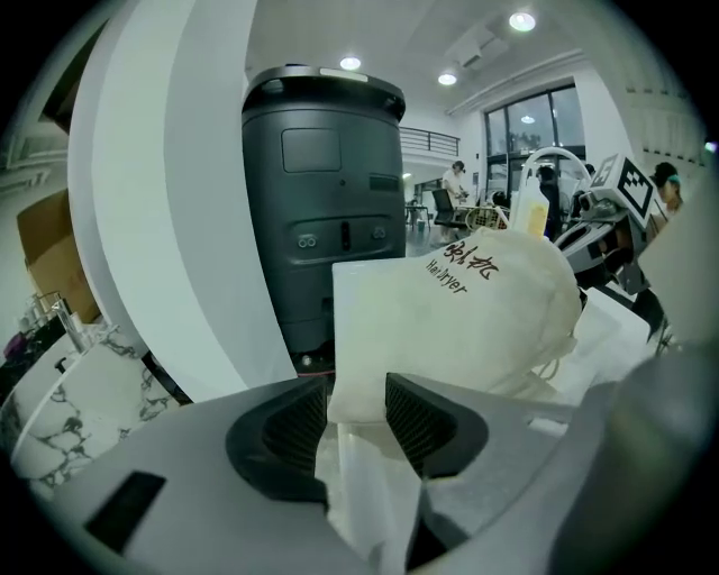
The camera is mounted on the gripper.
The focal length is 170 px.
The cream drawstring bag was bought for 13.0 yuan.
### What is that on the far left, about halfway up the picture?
It's an open brown cardboard box.

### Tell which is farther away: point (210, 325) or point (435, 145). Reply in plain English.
Point (435, 145).

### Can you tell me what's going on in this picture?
A gripper with black ribbed fingers is at a cream fabric bag with writing on it, with a large dark machine behind it and people in a bright room in the background.

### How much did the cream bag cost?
The cream bag cost 13.0 yuan.

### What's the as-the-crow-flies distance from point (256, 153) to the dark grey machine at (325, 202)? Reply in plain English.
Roughly 23 cm.

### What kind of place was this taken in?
A bright indoor workspace

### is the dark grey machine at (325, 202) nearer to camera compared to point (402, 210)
yep

